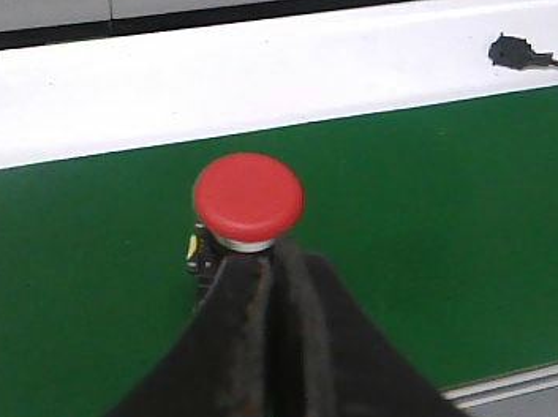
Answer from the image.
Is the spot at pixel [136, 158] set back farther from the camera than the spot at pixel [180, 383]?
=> Yes.
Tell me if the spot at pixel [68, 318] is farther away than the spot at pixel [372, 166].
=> No.
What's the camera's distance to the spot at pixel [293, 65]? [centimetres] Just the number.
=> 52.5
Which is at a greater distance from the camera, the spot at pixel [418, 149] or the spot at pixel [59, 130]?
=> spot at pixel [59, 130]
